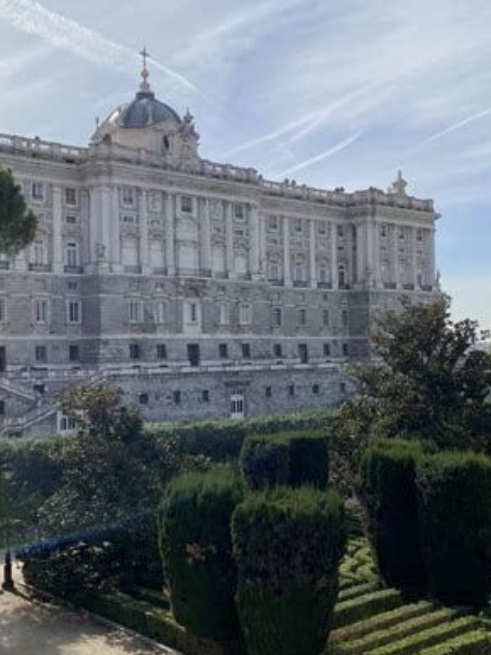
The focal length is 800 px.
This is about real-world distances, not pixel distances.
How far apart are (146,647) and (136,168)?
45.9 meters

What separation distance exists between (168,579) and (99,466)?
5.83 m

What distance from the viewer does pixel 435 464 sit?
706 inches

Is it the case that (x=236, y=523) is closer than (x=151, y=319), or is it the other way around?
(x=236, y=523)

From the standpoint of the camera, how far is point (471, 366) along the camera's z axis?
87.9ft

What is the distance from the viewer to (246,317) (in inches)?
2589

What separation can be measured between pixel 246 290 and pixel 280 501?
5186 cm

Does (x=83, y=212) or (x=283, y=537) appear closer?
(x=283, y=537)

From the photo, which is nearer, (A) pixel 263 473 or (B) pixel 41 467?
(A) pixel 263 473

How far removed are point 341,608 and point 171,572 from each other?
401 cm

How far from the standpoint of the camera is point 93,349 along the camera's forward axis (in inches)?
2177

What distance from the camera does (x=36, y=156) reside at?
5504cm

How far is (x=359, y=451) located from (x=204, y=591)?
413 inches

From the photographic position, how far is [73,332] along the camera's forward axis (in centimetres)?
5605

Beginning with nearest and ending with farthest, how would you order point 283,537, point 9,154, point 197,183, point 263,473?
point 283,537 → point 263,473 → point 9,154 → point 197,183

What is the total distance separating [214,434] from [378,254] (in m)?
44.9

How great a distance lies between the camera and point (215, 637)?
15287 millimetres

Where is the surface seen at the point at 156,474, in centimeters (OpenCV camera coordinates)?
(-240, 398, 2156)

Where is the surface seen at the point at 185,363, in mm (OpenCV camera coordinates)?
(-4488, 2653, 59684)

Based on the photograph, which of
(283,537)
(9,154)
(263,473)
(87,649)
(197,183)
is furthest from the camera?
(197,183)

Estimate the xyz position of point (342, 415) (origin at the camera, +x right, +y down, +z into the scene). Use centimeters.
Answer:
(329, 297, 2690)

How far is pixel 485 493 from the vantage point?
1767 centimetres

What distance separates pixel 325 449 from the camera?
78.6ft
